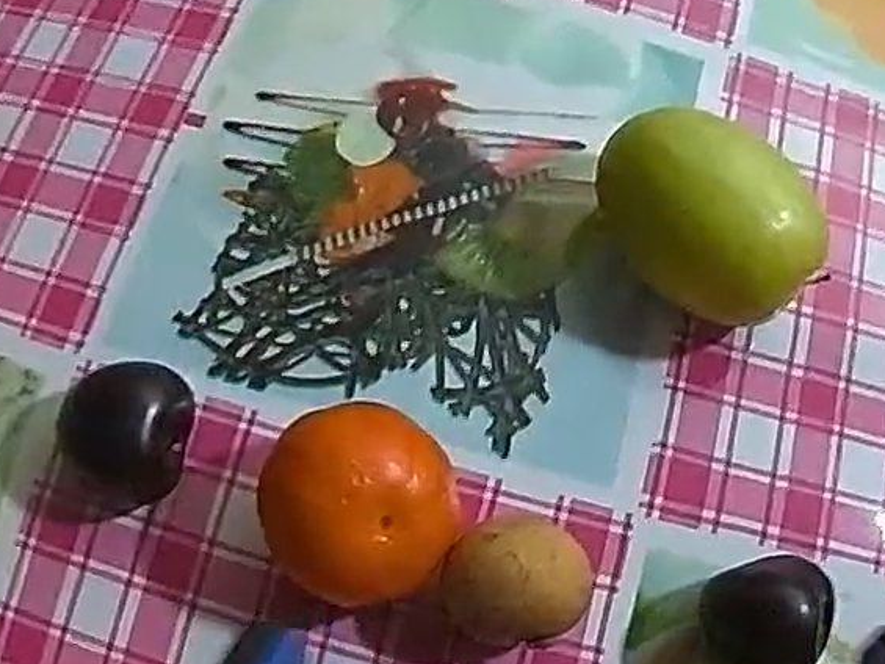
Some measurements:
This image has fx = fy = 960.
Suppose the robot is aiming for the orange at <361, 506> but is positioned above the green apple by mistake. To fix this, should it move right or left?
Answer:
Left
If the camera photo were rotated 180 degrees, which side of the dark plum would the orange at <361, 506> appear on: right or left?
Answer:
Right
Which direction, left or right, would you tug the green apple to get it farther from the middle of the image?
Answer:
Right
